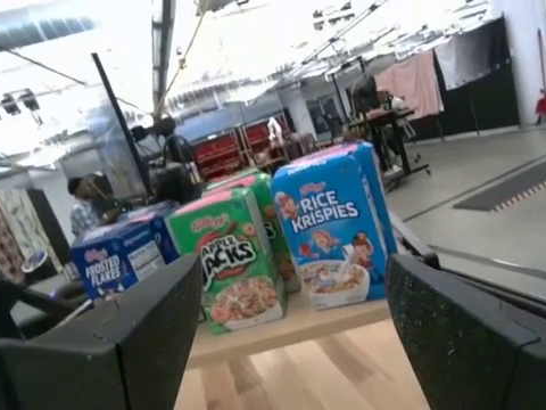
lens-to-point at (42, 108) distance:
4.0 m.
true distance the point at (272, 384) to the point at (477, 218):
3.4 m.
the point at (272, 384) z-depth:
0.5 m.
the point at (353, 23) to the point at (538, 58) dist:
2.8 m.
the point at (353, 23) distance from lens:
5.6 m.
